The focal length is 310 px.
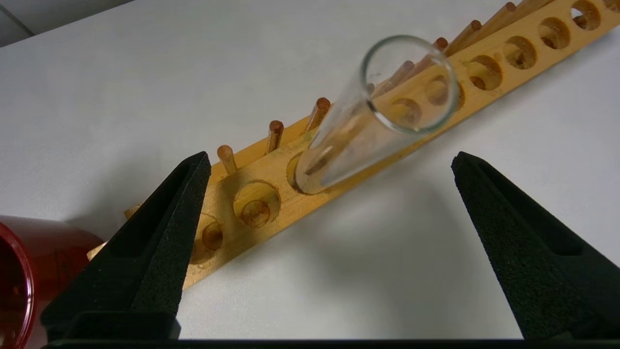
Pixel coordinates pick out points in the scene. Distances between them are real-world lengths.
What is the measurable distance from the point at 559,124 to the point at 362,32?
0.198 m

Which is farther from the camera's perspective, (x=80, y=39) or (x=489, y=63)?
(x=80, y=39)

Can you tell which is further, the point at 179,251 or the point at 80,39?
the point at 80,39

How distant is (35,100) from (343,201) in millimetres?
236

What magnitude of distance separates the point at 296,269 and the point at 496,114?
21.9 centimetres

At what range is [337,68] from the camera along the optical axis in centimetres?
26.3

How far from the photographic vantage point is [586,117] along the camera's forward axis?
11.36 inches

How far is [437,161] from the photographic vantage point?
25.7 cm

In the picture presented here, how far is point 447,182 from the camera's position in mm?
255

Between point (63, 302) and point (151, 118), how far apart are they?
0.633ft

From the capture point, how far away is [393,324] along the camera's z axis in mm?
225

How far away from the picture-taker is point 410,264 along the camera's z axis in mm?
236

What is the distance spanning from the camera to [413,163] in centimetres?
25.4

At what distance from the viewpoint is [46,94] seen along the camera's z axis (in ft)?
0.739

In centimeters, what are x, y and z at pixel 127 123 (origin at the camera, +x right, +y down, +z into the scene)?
(-13.2, -3.6, 22.9)

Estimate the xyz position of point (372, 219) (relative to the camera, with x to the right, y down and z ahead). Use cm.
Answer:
(5.0, 3.6, 23.9)

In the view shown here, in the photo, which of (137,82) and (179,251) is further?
(137,82)

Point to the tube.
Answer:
[378,111]
